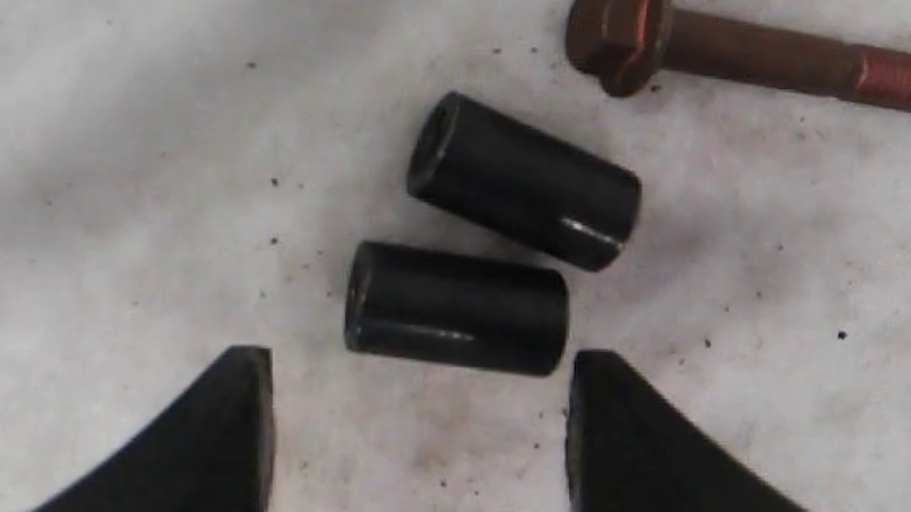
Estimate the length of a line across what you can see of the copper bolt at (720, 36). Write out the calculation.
Real size ≈ 5.2 cm
Opposite edges: (565, 27), (873, 46)
Apparent size = sqrt((873 - 565)^2 + (46 - 27)^2) = 309 px
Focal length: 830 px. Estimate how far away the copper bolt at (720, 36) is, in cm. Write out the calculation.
Depth = focal length * real size / apparent size = 830 * 5.2 / 309 = 14.0 cm
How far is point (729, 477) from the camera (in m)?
0.08
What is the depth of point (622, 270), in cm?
14.7
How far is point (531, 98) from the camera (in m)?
0.14
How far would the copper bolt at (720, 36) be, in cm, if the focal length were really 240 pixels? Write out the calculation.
Depth = focal length * real size / apparent size = 240 * 5.2 / 309 = 4.0 cm
